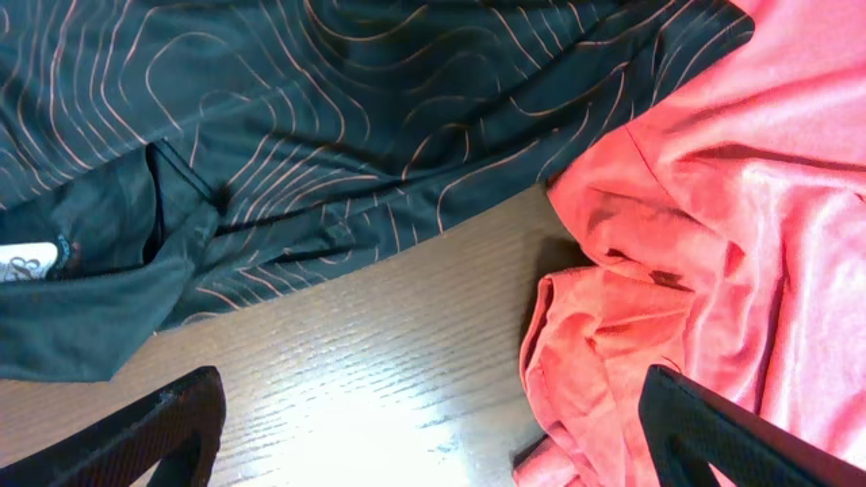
### Relative to the gripper's fingertips, what are the x, y and z of the white label? Camera axes x right, y down, z forward; units centimeters.
[-23.5, -2.4, 16.0]

